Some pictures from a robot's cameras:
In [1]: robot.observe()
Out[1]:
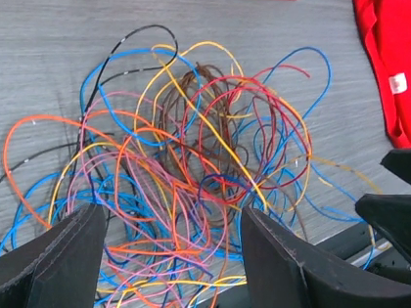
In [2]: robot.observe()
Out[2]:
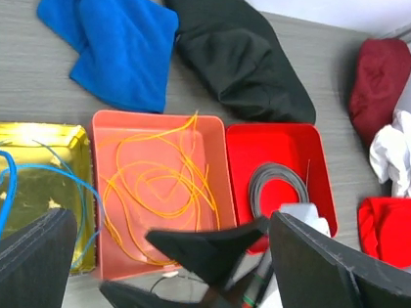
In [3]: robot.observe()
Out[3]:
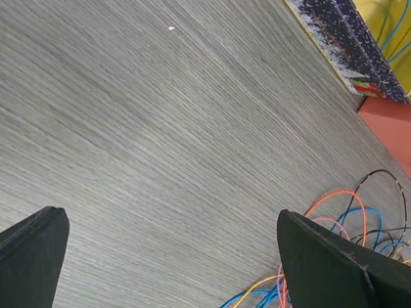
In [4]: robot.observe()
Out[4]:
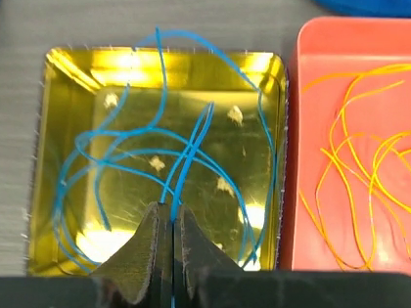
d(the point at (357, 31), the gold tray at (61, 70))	0.208 metres
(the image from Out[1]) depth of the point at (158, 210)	0.317 metres
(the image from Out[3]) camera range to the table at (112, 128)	0.239 metres
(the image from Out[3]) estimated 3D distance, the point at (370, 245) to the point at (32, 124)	0.369 metres
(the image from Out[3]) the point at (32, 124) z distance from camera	0.213 metres
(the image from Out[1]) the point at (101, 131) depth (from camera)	0.293 metres
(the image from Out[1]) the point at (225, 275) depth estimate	0.355 metres
